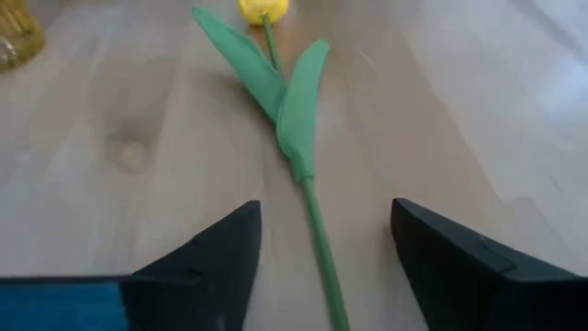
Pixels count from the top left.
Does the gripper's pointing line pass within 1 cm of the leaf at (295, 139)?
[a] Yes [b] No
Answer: b
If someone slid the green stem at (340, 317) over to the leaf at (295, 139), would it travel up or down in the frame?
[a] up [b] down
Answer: a
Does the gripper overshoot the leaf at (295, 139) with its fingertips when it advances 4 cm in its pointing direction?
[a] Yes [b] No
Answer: a
